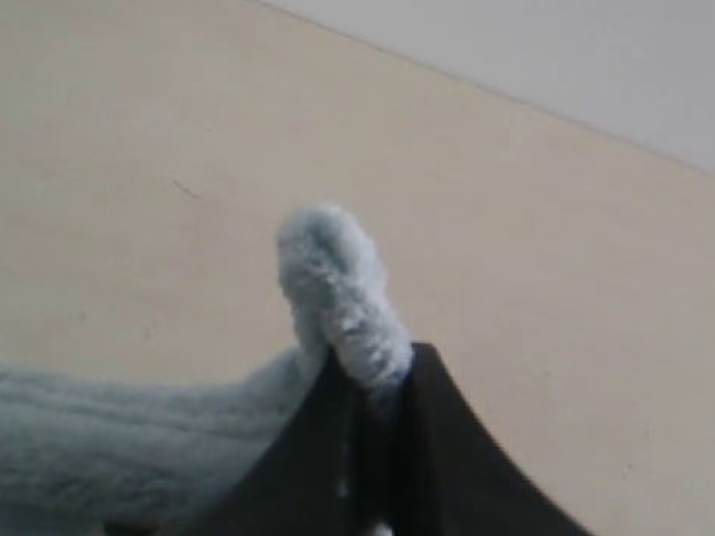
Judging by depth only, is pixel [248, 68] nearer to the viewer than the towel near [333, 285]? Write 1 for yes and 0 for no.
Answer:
0
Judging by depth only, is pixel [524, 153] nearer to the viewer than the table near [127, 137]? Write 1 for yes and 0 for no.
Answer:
0
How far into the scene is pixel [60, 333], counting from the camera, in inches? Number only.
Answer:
18.3
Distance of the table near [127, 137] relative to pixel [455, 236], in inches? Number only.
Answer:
10.2
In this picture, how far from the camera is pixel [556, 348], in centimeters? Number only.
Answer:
56.0
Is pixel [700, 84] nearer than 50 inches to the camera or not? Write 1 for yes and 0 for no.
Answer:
1
